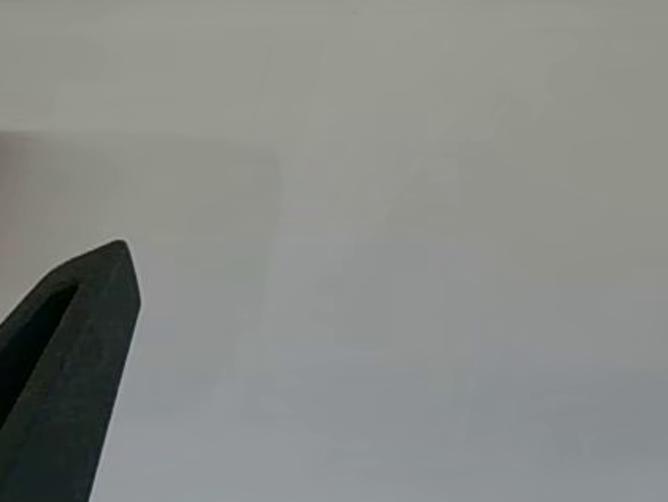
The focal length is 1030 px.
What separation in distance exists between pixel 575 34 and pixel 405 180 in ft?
0.623

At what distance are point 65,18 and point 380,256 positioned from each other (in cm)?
34.7

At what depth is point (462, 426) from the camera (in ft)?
1.211

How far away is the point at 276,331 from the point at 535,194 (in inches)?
5.82

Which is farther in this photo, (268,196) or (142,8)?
(142,8)

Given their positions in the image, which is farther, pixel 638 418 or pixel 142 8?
pixel 142 8

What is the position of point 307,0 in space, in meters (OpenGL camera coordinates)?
(-0.016, 0.164, -0.691)

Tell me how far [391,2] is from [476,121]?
169 millimetres

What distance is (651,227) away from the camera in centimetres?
45.7

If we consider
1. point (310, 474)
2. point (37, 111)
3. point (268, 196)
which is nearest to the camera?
point (310, 474)

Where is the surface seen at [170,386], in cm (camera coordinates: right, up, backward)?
(-6.2, -5.3, -40.2)

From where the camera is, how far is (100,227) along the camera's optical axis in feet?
1.624

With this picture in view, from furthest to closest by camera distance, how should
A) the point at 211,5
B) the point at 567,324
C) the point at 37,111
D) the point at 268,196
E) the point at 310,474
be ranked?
the point at 211,5 > the point at 37,111 > the point at 268,196 > the point at 567,324 > the point at 310,474

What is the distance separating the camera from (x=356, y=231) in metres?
0.474

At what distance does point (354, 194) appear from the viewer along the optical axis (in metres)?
0.499

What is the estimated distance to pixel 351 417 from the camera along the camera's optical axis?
0.378m

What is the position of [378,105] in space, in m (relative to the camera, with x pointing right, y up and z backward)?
(0.026, 0.079, -0.571)

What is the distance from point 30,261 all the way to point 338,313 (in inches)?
5.85

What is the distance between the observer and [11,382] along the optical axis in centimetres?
10.3

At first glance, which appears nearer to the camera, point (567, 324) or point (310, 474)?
point (310, 474)

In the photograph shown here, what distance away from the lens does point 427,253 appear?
0.456 meters

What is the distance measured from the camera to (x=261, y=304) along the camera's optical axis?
43.7 cm

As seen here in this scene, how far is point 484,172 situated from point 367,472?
200 millimetres
